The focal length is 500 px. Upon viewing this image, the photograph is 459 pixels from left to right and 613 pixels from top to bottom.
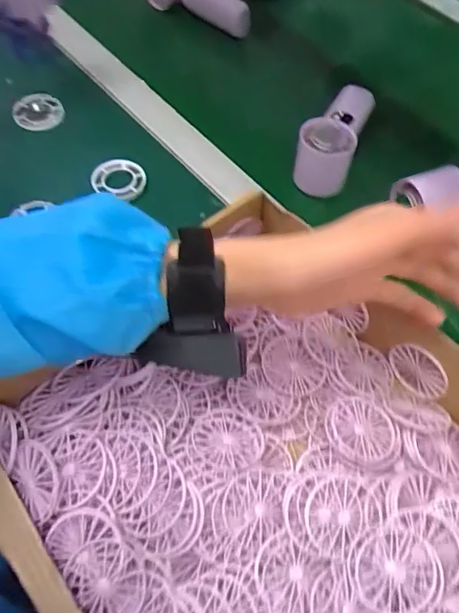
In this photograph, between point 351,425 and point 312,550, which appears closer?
point 312,550

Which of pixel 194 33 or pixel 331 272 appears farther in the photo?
pixel 194 33

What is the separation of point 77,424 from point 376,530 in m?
0.205

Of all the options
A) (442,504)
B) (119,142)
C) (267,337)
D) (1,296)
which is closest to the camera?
(1,296)

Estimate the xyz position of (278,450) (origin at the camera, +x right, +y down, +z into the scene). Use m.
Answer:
(0.036, 0.106, 0.360)

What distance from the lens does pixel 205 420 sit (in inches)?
14.17

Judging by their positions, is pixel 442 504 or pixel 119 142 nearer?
pixel 442 504

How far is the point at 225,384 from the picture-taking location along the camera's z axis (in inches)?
14.93

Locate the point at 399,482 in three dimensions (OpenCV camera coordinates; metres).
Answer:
(0.115, 0.119, 0.327)

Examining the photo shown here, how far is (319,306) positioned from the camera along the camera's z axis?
330mm

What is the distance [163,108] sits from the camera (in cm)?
56.3

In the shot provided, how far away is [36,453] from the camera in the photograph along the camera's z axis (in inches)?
12.48

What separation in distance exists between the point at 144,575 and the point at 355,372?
20.8 cm

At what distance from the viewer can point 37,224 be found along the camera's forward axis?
29.7 cm

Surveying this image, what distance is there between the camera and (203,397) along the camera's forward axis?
374mm

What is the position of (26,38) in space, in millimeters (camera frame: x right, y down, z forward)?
(-225, -296, 586)

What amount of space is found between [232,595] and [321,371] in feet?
0.567

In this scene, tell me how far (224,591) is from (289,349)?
184 mm

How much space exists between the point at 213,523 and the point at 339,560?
0.081 metres

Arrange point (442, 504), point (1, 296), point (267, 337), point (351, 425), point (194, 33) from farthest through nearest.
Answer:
1. point (194, 33)
2. point (267, 337)
3. point (351, 425)
4. point (442, 504)
5. point (1, 296)

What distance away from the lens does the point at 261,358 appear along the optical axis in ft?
1.300

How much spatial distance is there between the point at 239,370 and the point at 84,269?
0.376 ft

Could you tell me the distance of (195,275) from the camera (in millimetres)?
307
